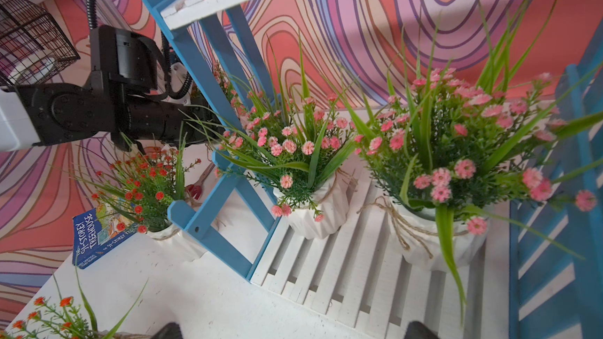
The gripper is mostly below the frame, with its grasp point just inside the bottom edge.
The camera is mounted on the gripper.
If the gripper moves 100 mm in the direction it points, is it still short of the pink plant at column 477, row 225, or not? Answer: No.
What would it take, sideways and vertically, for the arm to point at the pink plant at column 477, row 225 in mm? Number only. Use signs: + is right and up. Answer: 107, 14
